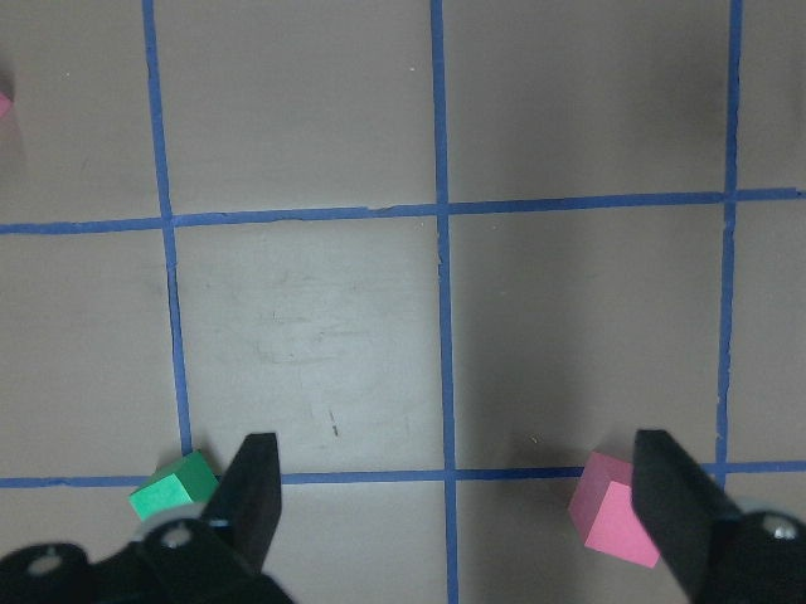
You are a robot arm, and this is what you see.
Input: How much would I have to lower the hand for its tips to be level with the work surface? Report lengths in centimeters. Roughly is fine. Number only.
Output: 35
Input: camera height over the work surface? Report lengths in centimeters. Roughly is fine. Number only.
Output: 50
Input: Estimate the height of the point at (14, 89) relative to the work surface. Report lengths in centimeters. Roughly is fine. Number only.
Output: 0
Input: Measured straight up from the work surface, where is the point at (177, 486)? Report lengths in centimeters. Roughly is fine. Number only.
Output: 4
